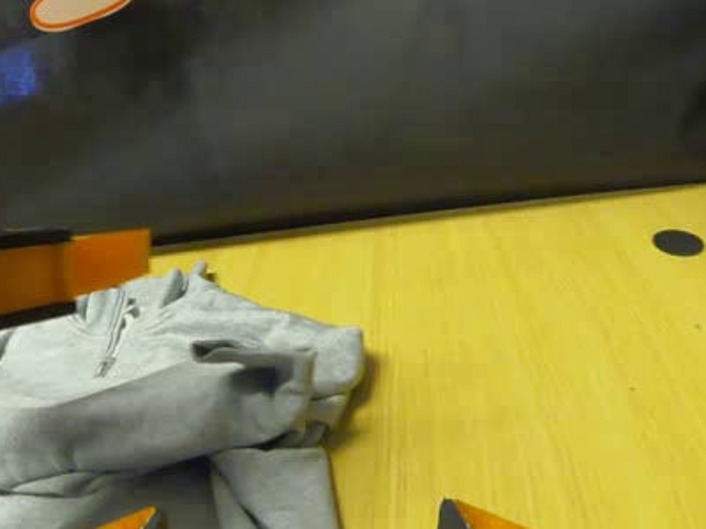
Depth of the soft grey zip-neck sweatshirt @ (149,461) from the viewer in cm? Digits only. 32.2
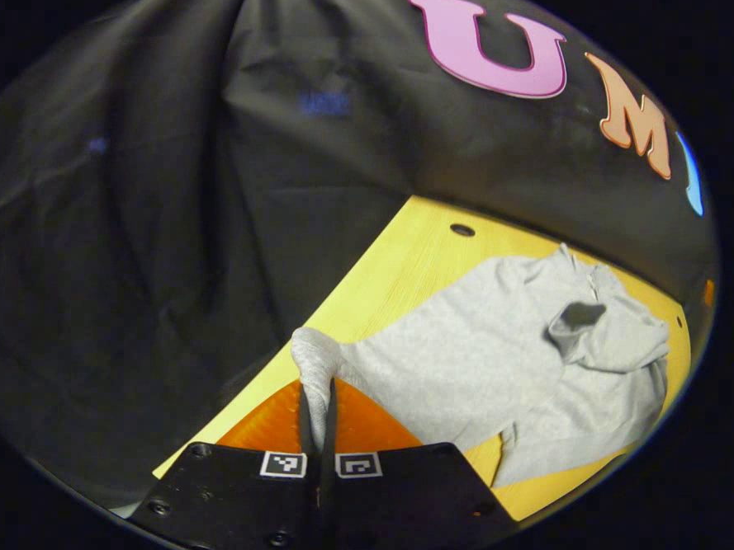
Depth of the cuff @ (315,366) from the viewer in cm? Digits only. 13.6
